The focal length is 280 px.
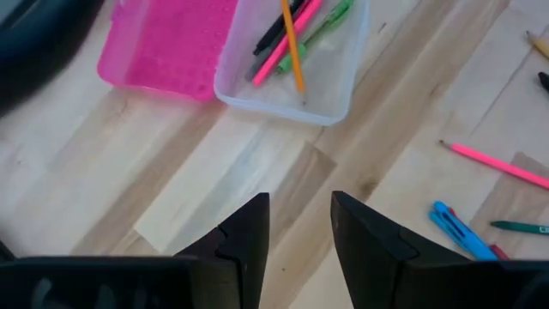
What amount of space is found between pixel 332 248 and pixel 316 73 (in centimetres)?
18.2

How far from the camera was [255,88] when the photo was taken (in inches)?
11.85

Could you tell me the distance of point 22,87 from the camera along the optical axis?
33.6 cm

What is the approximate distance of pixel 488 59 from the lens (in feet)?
0.947

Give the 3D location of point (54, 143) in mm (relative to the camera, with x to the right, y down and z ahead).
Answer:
(-258, -16, 319)

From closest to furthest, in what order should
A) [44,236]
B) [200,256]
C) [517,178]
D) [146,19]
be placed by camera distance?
[200,256], [517,178], [44,236], [146,19]

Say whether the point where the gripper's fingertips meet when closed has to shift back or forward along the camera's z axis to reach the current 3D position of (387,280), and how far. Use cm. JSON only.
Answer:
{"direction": "back", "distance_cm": 4.6}

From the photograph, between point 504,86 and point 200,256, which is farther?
point 504,86

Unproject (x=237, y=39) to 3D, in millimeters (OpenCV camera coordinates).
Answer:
(-41, -125, 293)

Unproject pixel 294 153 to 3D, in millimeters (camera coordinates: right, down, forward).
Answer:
(19, -4, 290)

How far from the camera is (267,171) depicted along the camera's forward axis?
28.9 centimetres

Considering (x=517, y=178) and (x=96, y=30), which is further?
(x=96, y=30)

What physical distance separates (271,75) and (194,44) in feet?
0.335

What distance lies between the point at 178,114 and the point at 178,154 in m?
0.046

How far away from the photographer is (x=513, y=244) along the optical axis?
0.830ft

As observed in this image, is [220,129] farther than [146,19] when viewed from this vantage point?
No

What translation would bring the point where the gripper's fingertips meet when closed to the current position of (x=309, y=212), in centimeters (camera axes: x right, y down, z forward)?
(2.3, 3.6, 16.7)

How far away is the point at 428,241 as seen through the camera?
0.066 m

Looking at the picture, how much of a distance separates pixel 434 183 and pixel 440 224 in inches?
1.55

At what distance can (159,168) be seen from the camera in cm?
30.1

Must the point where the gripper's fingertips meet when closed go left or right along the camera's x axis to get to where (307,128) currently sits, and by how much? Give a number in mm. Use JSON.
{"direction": "right", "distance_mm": 23}

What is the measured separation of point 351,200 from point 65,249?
0.332 meters

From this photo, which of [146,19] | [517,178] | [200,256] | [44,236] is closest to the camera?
[200,256]

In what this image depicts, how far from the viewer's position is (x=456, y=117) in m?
0.281

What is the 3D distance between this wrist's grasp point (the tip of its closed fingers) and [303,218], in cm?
17.3

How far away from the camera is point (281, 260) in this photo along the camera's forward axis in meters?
0.271

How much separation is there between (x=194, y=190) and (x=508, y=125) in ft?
1.066
